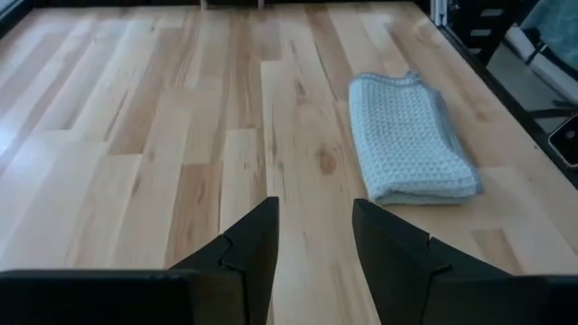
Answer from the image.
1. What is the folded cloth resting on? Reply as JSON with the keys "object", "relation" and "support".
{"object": "folded cloth", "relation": "on", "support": "wooden tabletop"}
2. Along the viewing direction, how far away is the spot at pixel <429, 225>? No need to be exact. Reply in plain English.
Close to 283 mm.
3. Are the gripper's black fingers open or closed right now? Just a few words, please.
Open, with a gap between them
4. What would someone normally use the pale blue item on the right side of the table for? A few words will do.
Wiping or drying things
